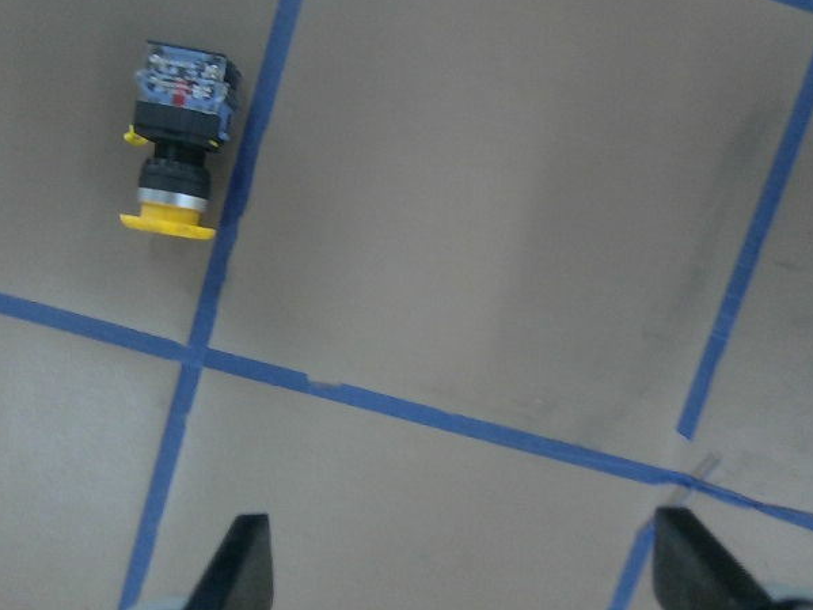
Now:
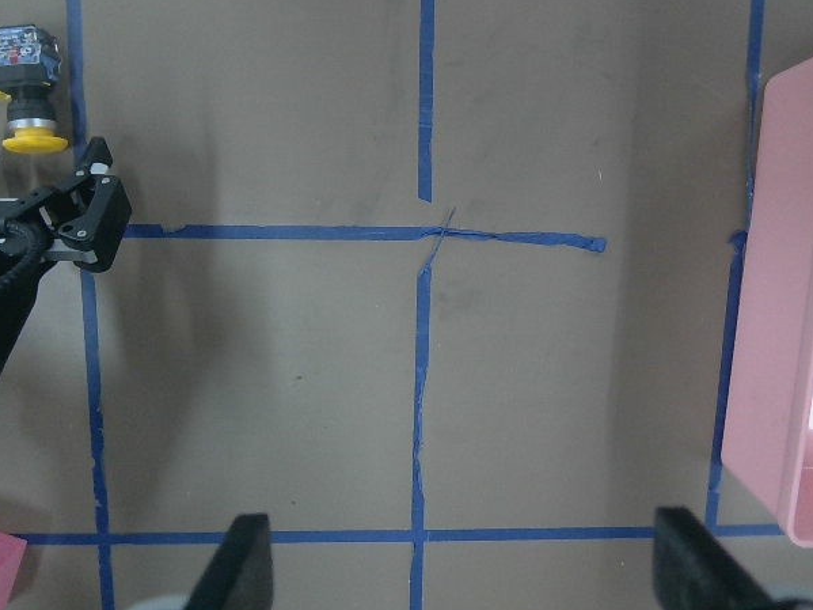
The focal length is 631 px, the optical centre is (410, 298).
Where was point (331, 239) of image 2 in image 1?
[539, 455]
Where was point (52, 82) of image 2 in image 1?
[221, 142]
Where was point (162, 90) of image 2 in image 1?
[369, 190]
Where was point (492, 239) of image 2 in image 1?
[754, 509]
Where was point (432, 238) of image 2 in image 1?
[675, 488]
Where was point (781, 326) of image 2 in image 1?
out of view
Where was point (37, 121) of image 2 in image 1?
[183, 199]
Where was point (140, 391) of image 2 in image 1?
hidden
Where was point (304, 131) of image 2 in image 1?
[551, 300]
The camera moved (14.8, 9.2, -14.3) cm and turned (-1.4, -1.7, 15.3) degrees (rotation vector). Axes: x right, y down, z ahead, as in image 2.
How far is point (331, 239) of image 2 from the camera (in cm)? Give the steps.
Same point in image 1: (539, 455)
Lens distortion: small
Corrected for the turn = (539, 455) rotated by (1.4, 1.7, -15.3) degrees = (593, 398)
Disparity in x = 593 - 331 = 262 px
Pixels from centre = 593 - 410 = 183 px
Depth = (focal length * move right - pixels from centre * move ahead) / disparity = (631 * 14.8 - 183 * (-14.3)) / 262 = (9338.8 - (-2616.9)) / 262 = 11955.7 / 262 = 45.6 cm
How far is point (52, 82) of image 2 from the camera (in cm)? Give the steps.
Same point in image 1: (221, 142)
Lens distortion: small
Corrected for the turn = (221, 142) rotated by (1.4, 1.7, -15.3) degrees = (204, 180)
Disparity in x = 204 - 52 = 152 px
Pixels from centre = 204 - 410 = -206 px
Depth = (focal length * move right - pixels from centre * move ahead) / disparity = (631 * 14.8 - (-206) * (-14.3)) / 152 = (9338.8 - 2945.8) / 152 = 6393 / 152 = 42.1 cm
